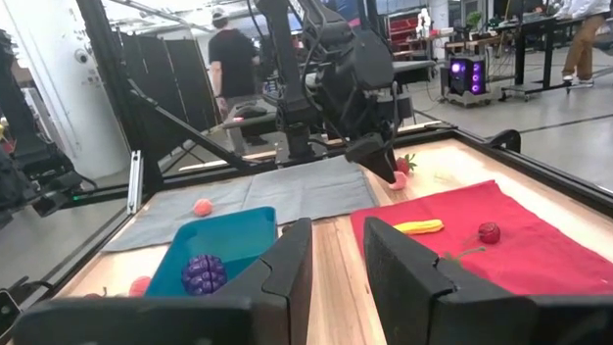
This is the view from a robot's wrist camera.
Operator: in the picture how much farther away the spot at (494, 98) is than the spot at (367, 130)
Use m. Leave out the unit.
Robot: 3.63
Operator: The spot at (103, 124): less than 2.3 meters from camera?
Robot: No.
Operator: I'd like the distance from the camera to the spot at (332, 242). Use m. Leave out the unit.
Robot: 0.43
